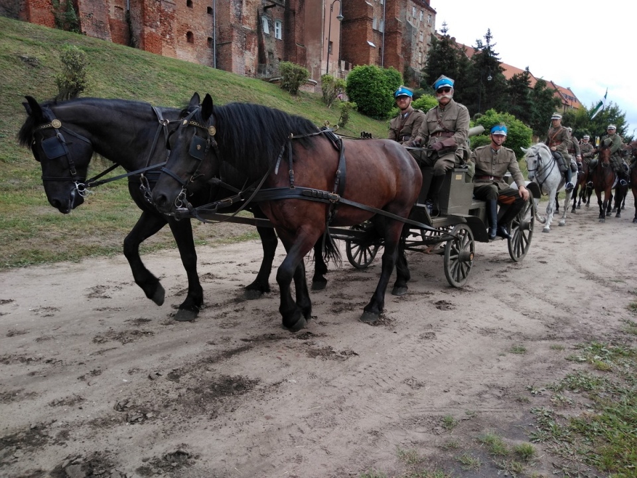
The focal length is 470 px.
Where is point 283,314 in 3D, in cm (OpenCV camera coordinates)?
(-32, 70, 435)

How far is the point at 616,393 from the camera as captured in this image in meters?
3.33

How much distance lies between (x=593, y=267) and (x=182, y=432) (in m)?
6.83

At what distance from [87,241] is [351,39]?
4137 centimetres

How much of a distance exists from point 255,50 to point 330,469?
35320mm

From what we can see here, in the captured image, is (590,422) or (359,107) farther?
(359,107)

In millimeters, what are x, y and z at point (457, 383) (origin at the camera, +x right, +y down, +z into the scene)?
(1042, 1081, 3518)

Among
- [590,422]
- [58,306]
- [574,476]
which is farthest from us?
[58,306]

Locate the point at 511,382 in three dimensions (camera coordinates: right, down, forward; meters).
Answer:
(1.45, 1.08, 3.53)

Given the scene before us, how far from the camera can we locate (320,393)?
3316mm

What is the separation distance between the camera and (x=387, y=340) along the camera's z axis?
435 centimetres

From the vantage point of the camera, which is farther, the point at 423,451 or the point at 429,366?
the point at 429,366

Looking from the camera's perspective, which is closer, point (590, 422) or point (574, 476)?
point (574, 476)

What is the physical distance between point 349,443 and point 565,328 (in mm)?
3027

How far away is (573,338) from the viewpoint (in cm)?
442

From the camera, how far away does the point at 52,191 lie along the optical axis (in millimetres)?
4000

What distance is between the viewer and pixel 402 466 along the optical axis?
2.53m

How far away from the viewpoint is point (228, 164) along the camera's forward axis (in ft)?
14.5

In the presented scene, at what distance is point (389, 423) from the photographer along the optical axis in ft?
9.69

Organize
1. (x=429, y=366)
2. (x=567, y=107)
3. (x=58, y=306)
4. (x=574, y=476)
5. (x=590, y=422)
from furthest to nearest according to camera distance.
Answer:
(x=567, y=107) > (x=58, y=306) > (x=429, y=366) > (x=590, y=422) > (x=574, y=476)

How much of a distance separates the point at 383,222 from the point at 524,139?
22883 mm

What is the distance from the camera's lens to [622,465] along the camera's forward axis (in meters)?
2.52

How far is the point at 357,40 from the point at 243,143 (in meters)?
43.4
